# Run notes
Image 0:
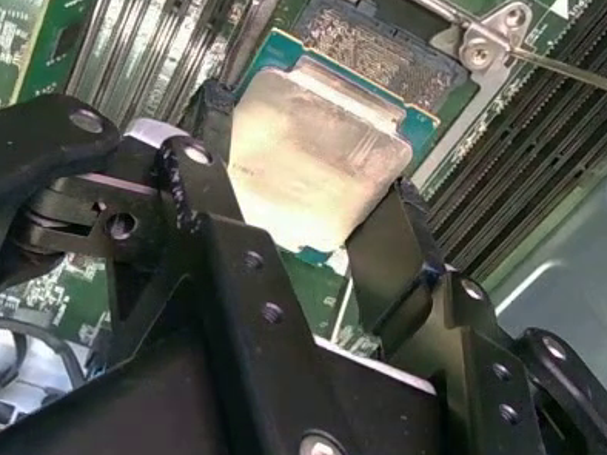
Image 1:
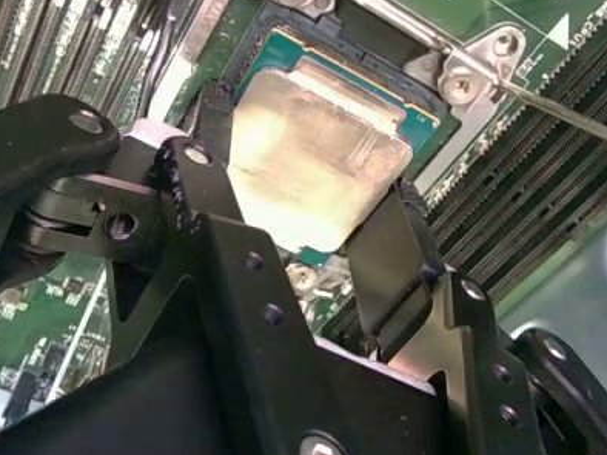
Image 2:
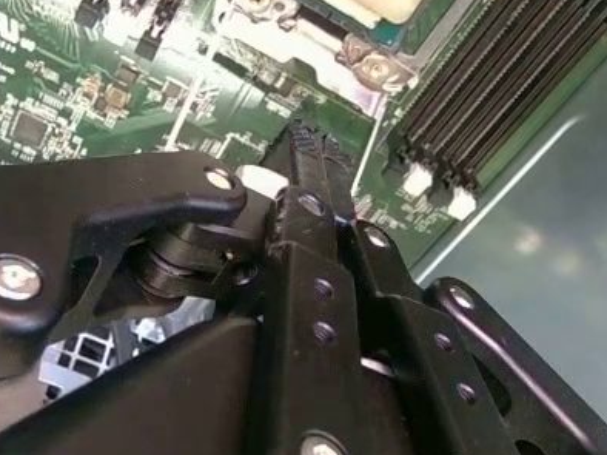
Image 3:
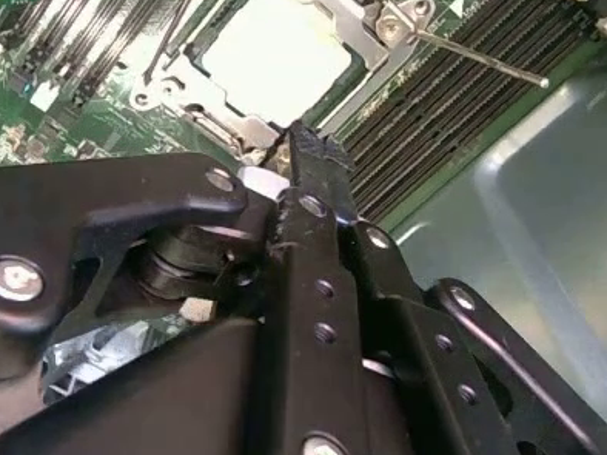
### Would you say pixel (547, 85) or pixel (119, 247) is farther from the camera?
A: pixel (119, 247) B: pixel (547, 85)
B

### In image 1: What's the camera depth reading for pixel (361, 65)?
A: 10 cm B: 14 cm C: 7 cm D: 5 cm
B

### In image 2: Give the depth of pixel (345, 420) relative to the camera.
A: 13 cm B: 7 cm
B

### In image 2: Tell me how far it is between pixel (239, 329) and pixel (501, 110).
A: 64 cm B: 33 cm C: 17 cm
C

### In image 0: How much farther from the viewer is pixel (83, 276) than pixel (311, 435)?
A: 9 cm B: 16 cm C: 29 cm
B

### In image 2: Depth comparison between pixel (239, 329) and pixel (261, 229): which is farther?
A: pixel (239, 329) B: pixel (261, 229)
B

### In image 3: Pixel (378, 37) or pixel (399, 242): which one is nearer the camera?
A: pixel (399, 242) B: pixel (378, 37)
B

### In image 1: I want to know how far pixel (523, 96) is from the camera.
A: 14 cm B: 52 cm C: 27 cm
A

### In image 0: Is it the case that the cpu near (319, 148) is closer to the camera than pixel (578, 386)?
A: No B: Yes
A

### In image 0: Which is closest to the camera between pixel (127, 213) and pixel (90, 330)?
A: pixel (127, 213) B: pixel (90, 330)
A

